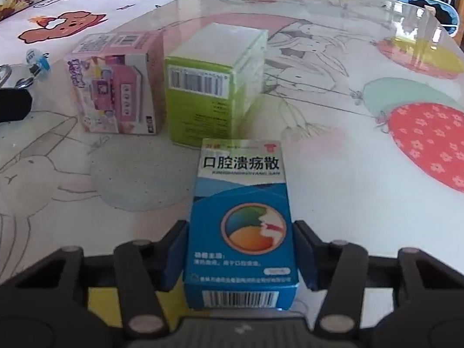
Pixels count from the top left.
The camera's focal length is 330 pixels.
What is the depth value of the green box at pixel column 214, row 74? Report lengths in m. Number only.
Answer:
0.178
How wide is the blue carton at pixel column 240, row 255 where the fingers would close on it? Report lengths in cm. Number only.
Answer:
3.9
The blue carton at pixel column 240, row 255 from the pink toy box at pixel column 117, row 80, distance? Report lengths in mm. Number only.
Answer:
145
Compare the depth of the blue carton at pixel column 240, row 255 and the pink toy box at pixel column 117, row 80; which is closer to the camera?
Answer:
blue carton
